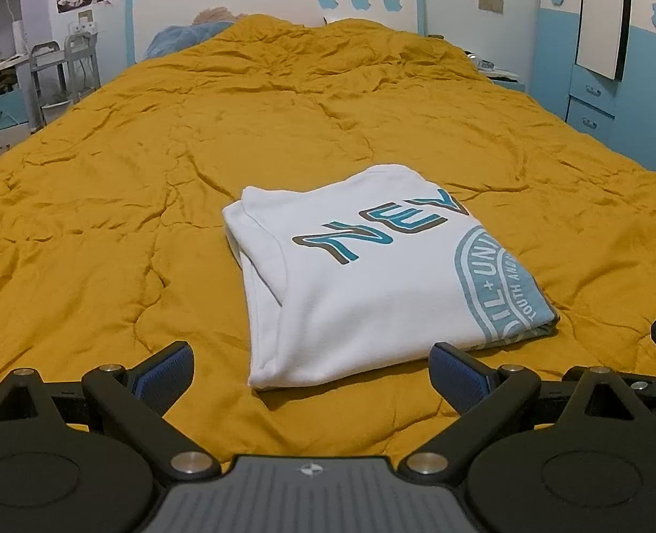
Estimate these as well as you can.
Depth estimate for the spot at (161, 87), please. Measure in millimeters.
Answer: 1110 mm
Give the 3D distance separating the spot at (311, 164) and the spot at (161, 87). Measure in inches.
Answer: 32.1 in
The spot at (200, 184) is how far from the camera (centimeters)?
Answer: 56.1 cm
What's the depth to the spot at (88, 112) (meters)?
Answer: 0.888 m
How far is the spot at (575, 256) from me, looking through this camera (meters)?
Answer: 0.378 m
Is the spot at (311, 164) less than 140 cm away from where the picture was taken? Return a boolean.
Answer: true
